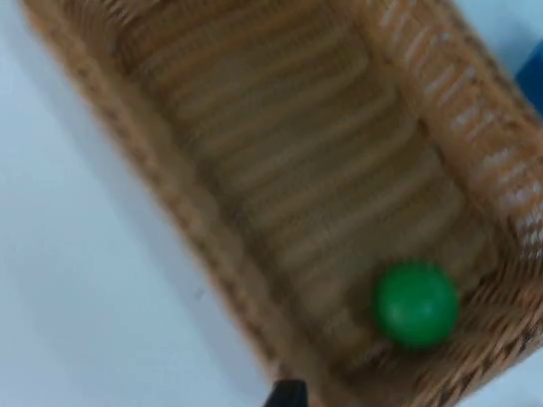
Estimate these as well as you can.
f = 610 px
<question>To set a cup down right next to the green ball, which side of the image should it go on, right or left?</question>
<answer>Right</answer>
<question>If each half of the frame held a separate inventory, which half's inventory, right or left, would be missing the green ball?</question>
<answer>Left</answer>
